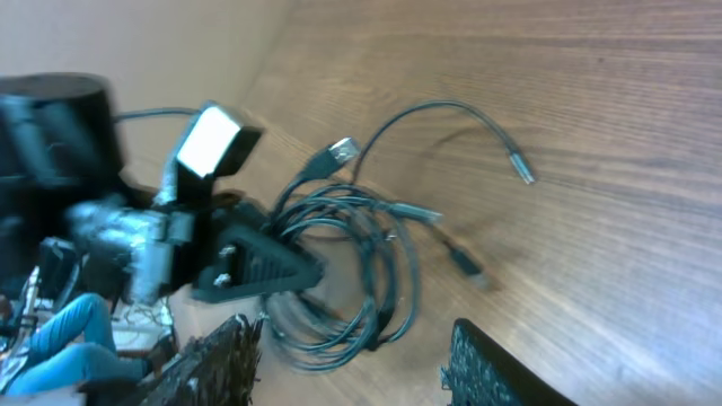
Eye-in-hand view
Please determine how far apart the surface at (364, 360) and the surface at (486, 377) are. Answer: Approx. 319 millimetres.
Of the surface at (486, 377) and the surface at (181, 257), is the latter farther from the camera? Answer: Yes.
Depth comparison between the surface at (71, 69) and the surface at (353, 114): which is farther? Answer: The surface at (71, 69).
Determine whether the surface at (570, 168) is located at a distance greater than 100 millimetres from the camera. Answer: Yes.
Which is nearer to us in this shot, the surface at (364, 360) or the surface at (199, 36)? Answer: The surface at (364, 360).
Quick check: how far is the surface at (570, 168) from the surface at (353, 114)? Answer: Approx. 319 millimetres.
